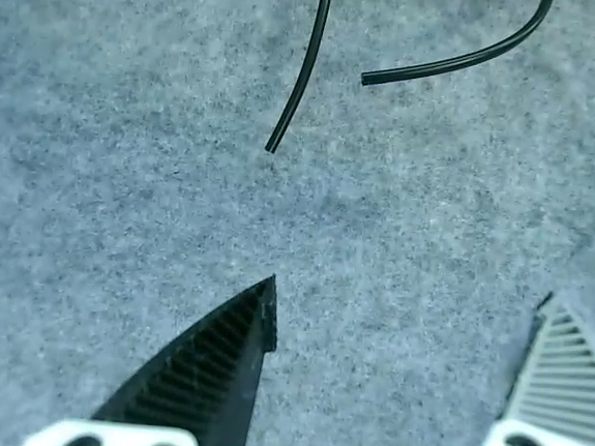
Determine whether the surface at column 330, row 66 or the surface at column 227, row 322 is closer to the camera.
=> the surface at column 227, row 322
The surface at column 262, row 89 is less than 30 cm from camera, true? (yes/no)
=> yes
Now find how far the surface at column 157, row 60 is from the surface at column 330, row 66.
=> ~5.9 cm
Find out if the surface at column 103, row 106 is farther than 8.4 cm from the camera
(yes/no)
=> yes
